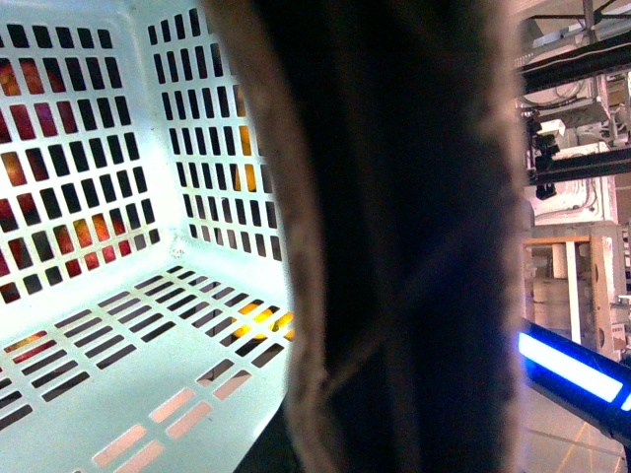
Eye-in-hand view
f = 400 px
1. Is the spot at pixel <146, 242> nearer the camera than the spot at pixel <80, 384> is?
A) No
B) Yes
A) No
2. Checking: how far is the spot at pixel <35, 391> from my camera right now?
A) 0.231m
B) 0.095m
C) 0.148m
A) 0.231m
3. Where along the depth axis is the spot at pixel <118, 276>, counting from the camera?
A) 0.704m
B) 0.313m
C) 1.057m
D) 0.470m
B) 0.313m
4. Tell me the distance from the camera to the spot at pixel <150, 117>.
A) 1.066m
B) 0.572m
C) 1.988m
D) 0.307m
D) 0.307m
